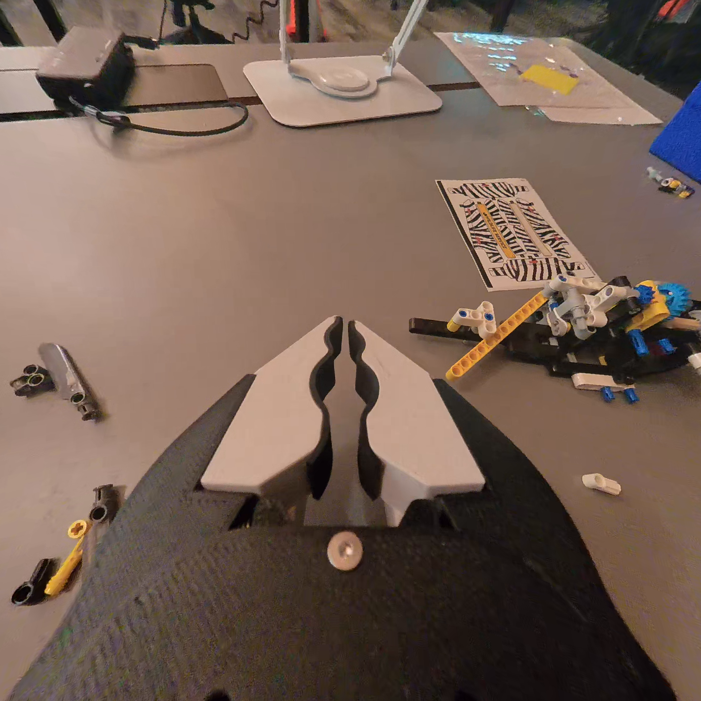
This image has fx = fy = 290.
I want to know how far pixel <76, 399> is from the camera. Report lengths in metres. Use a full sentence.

Along the camera's viewing axis, pixel <76, 399> is 0.159 m out.

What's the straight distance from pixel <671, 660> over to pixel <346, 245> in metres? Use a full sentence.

In the real scene, pixel <671, 660> and pixel <346, 245> are separated by 0.294 m, point to point.

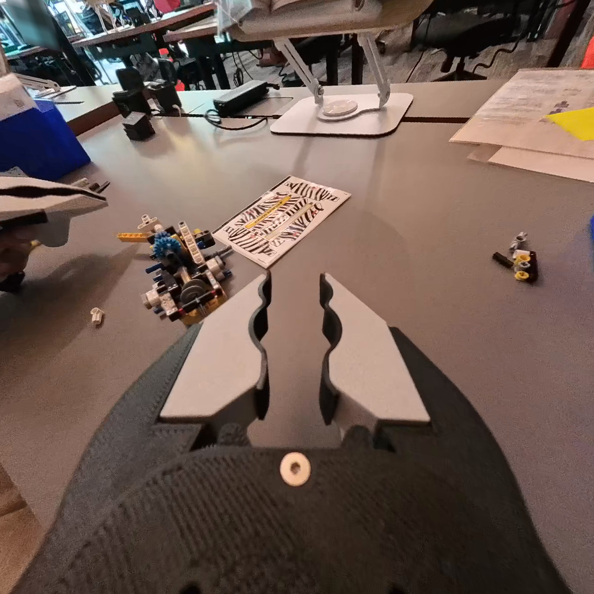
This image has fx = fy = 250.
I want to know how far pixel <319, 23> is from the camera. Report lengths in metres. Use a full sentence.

Along the camera's viewing axis, pixel <319, 23> is 0.299 m out.

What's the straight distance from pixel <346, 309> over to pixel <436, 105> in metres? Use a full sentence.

In the real scene, pixel <346, 309> and pixel <436, 105> are separated by 0.491 m, point to point.

